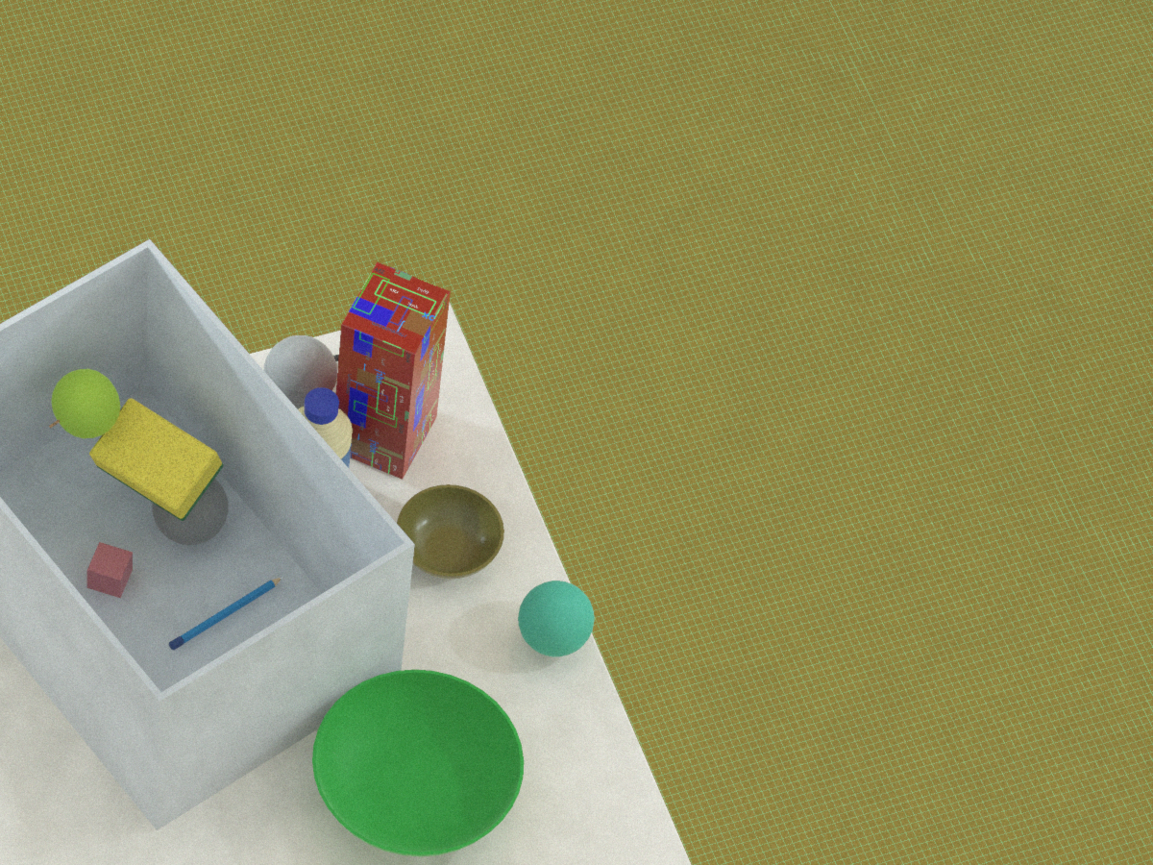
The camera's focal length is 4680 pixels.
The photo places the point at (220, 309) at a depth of 5.38 m.
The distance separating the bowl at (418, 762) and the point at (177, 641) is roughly 0.24 m.
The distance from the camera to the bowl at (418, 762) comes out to 4.04 m.
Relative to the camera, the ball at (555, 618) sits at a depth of 4.06 m.
